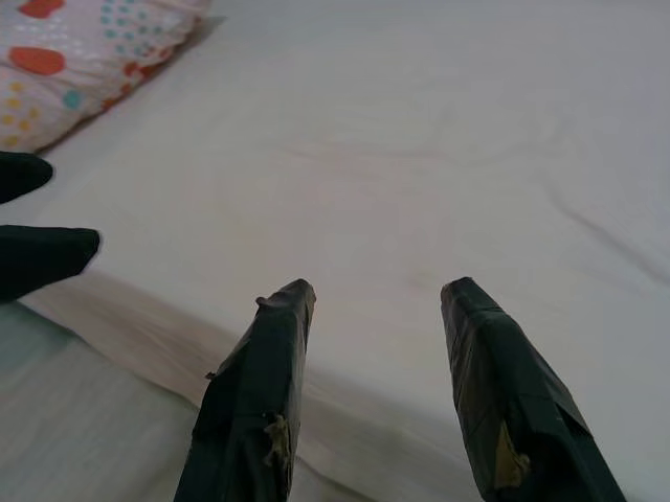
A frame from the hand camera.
- The spot at pixel column 371, row 227 or the spot at pixel column 155, row 36, which one's closer?
- the spot at pixel column 371, row 227
- Taking depth into account, what's the distance between the spot at pixel column 370, row 266 and the spot at pixel column 333, row 207? A rough figure will do.
- 88 mm
- Can you tell if the spot at pixel column 333, row 207 is closer to the camera than the spot at pixel column 307, row 294?
- no
- which one is more distant the spot at pixel column 370, row 266 or the spot at pixel column 164, row 233
- the spot at pixel column 164, row 233
